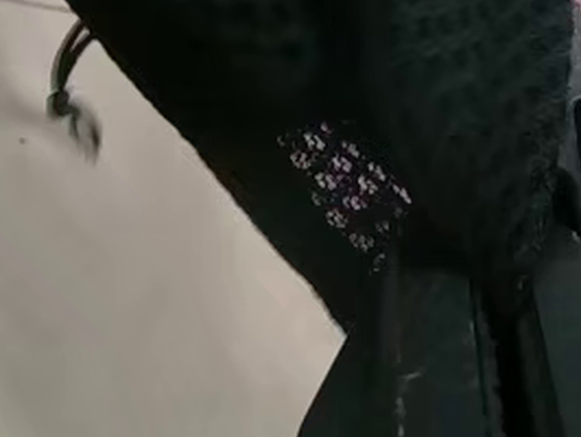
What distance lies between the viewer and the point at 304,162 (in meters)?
0.086

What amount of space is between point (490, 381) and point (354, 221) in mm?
27

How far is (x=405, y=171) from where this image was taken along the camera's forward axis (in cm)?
7.8

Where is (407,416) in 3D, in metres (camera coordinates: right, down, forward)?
(0.009, 0.014, 0.062)

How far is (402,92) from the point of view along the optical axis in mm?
73

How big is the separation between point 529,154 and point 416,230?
0.042ft

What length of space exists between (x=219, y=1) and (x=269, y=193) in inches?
1.04

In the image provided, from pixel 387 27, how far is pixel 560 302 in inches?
1.07

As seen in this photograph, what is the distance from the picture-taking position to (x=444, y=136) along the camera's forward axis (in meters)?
0.074

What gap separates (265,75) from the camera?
0.076 m

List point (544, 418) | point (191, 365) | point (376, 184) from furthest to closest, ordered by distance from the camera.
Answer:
point (191, 365) > point (376, 184) > point (544, 418)

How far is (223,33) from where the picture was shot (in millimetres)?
72

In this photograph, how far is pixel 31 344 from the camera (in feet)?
0.658

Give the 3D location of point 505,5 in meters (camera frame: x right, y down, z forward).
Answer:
(0.020, -0.020, 0.077)

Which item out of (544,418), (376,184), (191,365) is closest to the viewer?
(544,418)

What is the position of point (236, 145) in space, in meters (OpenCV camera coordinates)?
(-0.005, -0.007, 0.087)

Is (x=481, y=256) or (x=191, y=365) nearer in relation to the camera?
(x=481, y=256)

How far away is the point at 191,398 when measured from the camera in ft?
0.776

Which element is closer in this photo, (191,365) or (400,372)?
(400,372)

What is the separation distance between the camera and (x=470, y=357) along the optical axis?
66 millimetres

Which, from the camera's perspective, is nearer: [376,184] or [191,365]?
[376,184]
